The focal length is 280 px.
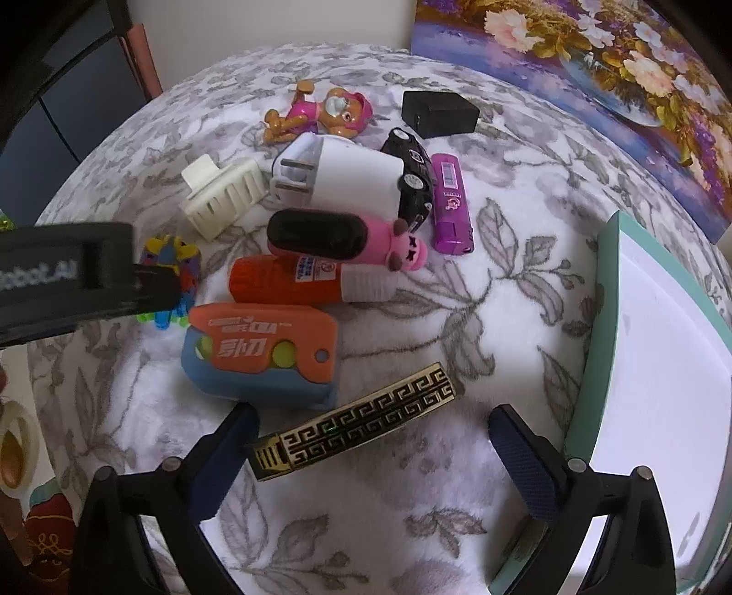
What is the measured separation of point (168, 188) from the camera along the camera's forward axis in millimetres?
173

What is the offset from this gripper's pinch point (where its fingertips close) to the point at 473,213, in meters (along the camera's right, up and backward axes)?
(0.060, 0.101, -0.021)

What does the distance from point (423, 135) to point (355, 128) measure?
0.052 m

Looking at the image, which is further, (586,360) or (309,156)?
(309,156)

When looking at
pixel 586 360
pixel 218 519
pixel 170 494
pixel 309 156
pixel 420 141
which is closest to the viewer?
pixel 170 494

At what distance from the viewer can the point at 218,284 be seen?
0.136m

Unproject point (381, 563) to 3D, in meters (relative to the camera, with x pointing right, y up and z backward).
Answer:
(0.005, -0.101, -0.086)

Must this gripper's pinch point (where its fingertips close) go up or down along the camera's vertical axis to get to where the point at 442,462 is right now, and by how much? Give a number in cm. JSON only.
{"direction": "down", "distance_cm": 2.1}

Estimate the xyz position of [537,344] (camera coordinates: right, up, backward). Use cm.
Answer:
(8.2, -1.1, -12.1)

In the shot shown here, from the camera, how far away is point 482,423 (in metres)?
0.109

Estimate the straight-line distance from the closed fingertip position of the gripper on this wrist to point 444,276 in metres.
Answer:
0.069

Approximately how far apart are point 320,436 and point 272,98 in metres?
0.295

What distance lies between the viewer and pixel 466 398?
0.113 meters

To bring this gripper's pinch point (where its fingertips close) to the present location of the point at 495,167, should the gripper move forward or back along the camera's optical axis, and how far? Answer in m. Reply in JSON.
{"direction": "forward", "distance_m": 0.039}

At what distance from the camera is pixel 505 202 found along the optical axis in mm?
155

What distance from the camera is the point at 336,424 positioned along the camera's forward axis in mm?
93

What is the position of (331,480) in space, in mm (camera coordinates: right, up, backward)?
(-16, -64, -101)

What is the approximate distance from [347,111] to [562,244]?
0.563 feet

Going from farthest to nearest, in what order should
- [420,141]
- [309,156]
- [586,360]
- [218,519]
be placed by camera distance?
[420,141] > [309,156] > [586,360] > [218,519]

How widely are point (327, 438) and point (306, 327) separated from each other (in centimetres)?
4.1

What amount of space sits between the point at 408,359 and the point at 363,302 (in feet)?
0.111

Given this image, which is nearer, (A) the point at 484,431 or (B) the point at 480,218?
(A) the point at 484,431

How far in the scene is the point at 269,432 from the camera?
108mm

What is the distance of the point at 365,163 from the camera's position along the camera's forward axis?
0.114 m

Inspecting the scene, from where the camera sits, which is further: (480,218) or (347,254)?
(480,218)

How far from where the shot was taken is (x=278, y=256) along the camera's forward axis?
117mm

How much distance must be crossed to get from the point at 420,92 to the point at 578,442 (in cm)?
25.2
